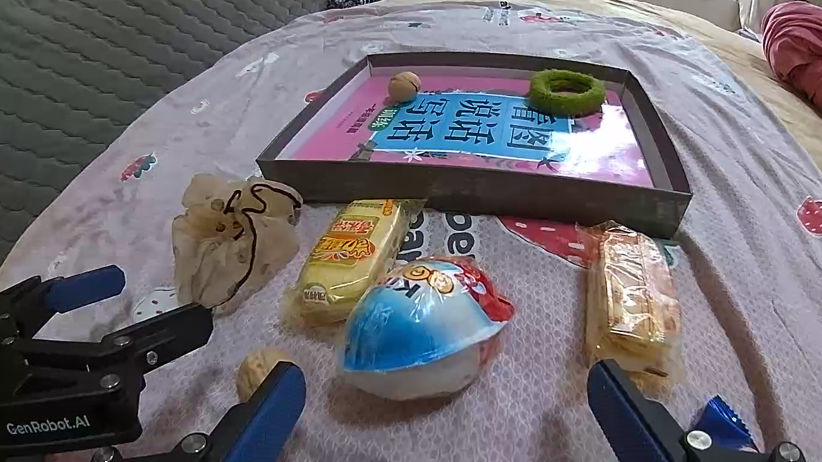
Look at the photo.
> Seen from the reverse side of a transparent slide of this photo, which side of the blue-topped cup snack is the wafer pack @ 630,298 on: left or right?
left
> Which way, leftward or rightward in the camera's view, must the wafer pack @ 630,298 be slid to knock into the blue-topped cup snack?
leftward
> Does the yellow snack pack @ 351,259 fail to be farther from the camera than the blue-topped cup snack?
no
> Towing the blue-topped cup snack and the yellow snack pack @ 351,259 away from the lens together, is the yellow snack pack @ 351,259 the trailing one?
no
